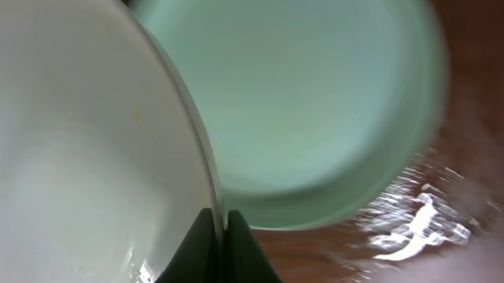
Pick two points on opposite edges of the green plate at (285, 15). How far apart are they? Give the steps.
Physical size ≈ 15.9 cm
Edges: (199, 112), (428, 4)
Size in pixels = √((428 - 199)² + (112 - 4)²) = 253 px
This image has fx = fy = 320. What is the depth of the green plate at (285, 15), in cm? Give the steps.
Depth = focal length · physical size / size in pixels = 320 · 15.9 / 253 = 20.1 cm
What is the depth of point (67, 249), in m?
0.123
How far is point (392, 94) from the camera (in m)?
0.206
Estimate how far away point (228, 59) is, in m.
0.214
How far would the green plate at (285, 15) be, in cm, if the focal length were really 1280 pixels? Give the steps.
Depth = focal length · physical size / size in pixels = 1280 · 15.9 / 253 = 80.4 cm
